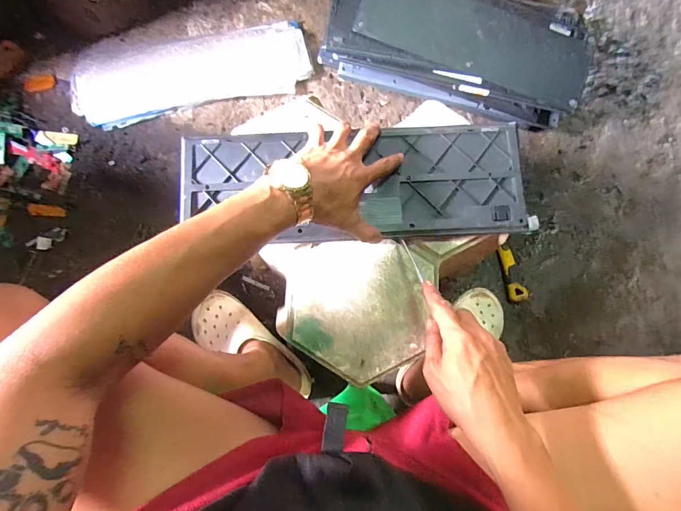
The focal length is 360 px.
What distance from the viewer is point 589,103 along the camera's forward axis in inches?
31.28

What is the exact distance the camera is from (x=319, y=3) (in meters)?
0.79

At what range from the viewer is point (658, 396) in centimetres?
34.9

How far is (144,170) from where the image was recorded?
0.74 meters

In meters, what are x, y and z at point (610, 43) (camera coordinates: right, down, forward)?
(0.603, -0.473, 0.816)

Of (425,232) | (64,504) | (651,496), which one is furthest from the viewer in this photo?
(425,232)

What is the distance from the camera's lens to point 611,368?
0.41 meters

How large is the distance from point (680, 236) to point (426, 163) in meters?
0.66

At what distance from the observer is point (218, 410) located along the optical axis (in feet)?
1.44

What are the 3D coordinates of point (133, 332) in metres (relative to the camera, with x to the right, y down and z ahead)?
(-0.151, 0.056, 0.267)

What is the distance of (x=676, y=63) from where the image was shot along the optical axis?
80.5cm

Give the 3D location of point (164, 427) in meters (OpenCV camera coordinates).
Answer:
(-0.188, 0.184, 0.389)

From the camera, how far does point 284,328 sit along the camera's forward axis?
19.92 inches

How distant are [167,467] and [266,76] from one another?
70.6 centimetres

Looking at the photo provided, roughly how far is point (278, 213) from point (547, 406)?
39.5 cm

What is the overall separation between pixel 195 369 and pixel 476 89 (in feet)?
2.15

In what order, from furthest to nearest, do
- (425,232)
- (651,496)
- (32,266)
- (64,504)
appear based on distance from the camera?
(32,266), (425,232), (651,496), (64,504)

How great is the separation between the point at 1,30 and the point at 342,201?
30.93 inches

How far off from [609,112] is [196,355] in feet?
3.10

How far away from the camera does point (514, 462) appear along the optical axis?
304mm

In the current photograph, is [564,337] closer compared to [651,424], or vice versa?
[651,424]

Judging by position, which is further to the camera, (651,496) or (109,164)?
(109,164)

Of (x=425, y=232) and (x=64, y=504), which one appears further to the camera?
(x=425, y=232)
